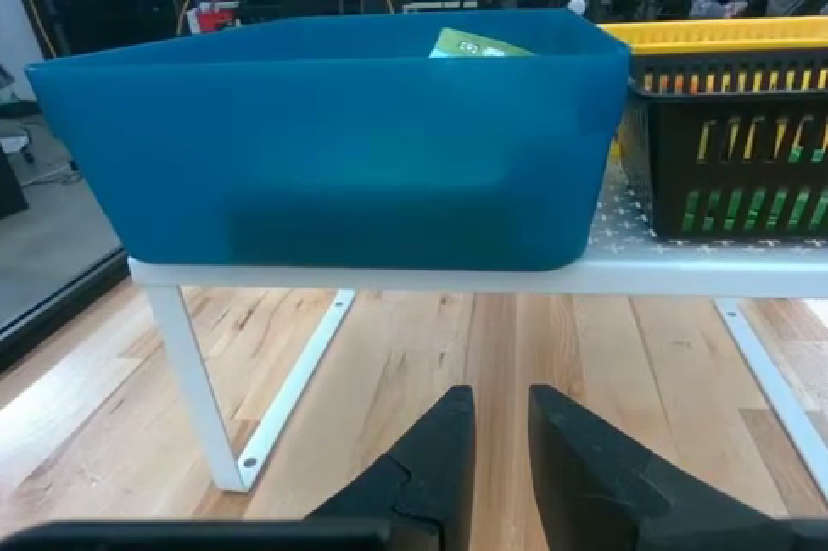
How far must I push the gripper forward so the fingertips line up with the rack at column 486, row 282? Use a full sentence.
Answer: Along the tool axis, the rack at column 486, row 282 sits beyond the tool tip by 8.8 centimetres.
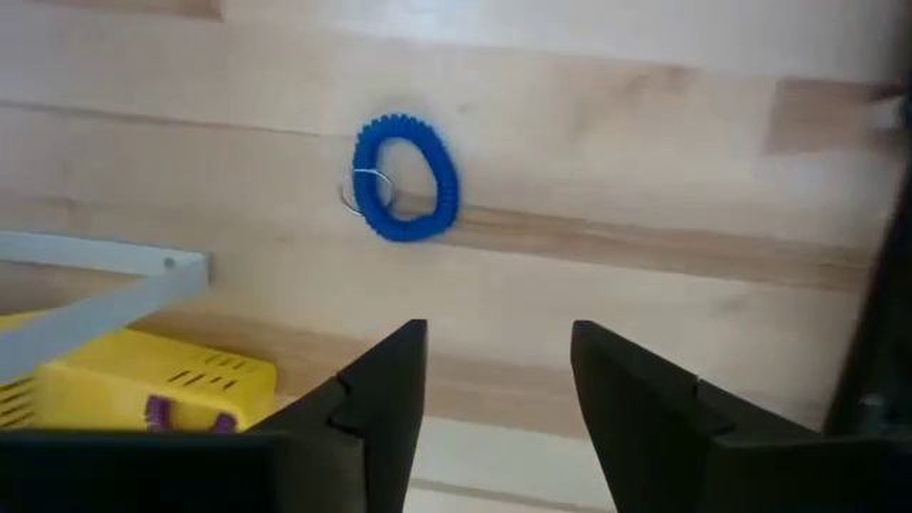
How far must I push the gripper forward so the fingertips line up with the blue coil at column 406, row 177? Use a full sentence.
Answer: Along the tool axis, the blue coil at column 406, row 177 sits beyond the tool tip by 11.4 centimetres.
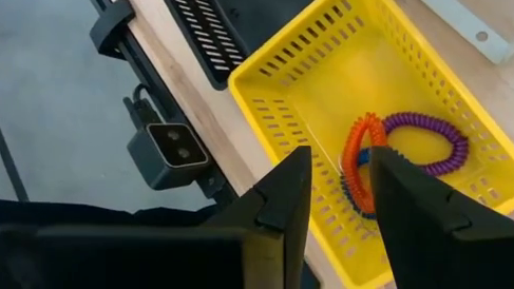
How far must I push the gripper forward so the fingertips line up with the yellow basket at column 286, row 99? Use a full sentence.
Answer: Along the tool axis, the yellow basket at column 286, row 99 sits beyond the tool tip by 15.6 centimetres.
